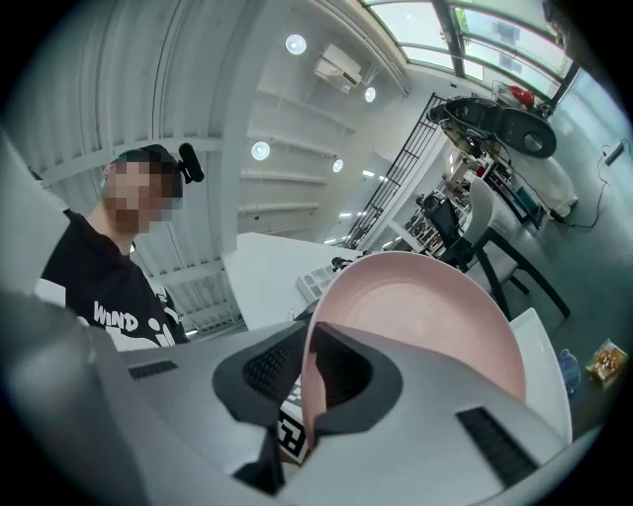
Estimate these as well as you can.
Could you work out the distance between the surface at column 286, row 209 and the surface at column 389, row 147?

Around 5.11 metres, point to point.

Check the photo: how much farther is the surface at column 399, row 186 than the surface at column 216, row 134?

Estimated 4.06 metres.

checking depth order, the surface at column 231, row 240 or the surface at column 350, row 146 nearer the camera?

Looks like the surface at column 231, row 240.

